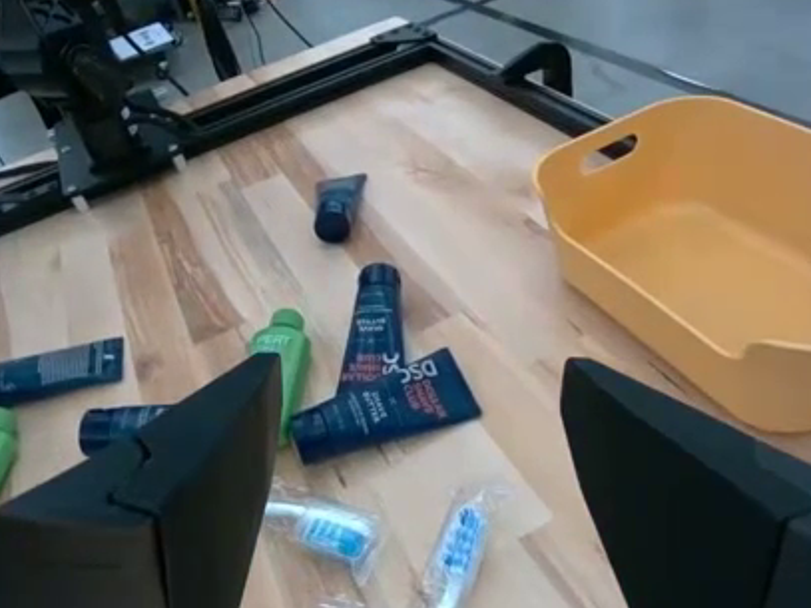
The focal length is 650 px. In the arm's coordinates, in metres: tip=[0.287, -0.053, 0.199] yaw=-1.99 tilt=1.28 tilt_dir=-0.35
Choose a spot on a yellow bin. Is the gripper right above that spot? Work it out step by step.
Yellow bin: at (778, 290)
Where the gripper would land: below the picture
Offset right in the picture ≈ 0.195 m
Offset up in the picture ≈ 0.224 m
Picture right, in the arm's axes = (cos(yaw), sin(yaw)) = (cos(-1.99), sin(-1.99)) = (-0.407, -0.913)
Picture up, in the arm's axes = (-sin(yaw), cos(yaw)) = (0.913, -0.407)
Move = offset right × picture right + offset up × picture up = 0.195 × (-0.407, -0.913) + 0.224 × (0.913, -0.407) = (0.125, -0.269) m
Goal = tip + move = (0.287, -0.053) + (0.125, -0.269) = (0.412, -0.322) m
Length of the move = √(0.125² + (-0.269)²) = 0.297 m
Lined up (within 0.02 m)? 0.297 ≥ 0.02, so no
